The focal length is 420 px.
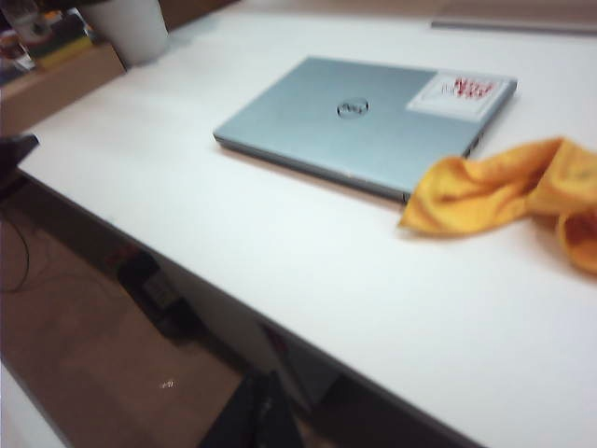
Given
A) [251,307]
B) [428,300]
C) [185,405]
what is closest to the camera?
[428,300]

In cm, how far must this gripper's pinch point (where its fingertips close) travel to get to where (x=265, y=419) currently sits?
1.4

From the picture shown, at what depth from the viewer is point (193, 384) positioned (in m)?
1.251

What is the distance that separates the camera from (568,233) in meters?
0.350

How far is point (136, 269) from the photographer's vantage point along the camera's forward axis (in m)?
1.259

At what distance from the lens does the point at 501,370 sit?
0.298 m

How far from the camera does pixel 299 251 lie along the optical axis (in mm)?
421

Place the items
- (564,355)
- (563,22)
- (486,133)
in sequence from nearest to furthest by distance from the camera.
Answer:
(564,355) → (486,133) → (563,22)

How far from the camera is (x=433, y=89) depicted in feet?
1.747

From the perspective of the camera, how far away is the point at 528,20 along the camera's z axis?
0.637 metres

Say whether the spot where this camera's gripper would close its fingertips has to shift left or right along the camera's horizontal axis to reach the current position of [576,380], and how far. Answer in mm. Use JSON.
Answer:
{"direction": "right", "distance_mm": 190}

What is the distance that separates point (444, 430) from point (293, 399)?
34.76 inches

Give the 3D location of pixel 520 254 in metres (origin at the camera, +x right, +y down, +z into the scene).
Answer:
(0.183, 0.027, 0.359)

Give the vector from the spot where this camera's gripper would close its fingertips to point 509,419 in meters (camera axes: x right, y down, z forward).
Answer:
(0.142, 0.090, 0.179)

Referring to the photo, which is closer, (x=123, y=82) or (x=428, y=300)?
(x=428, y=300)

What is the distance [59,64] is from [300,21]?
18.75 inches

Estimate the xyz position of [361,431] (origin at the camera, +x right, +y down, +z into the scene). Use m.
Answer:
(0.140, 0.509, 1.039)

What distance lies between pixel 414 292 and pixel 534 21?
513mm

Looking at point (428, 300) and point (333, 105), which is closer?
point (428, 300)

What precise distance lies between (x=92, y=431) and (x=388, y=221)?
47.96 inches

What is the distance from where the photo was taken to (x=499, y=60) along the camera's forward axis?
0.579m

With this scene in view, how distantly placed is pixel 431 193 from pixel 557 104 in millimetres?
222

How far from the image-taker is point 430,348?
0.320 metres

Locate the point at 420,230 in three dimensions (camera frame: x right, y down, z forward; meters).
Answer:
(0.108, 0.007, 0.393)

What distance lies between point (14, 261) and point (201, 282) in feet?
6.172

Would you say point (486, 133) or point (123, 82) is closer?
point (486, 133)

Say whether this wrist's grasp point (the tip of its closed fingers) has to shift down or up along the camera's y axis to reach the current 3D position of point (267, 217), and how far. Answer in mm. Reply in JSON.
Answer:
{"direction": "up", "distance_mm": 43}
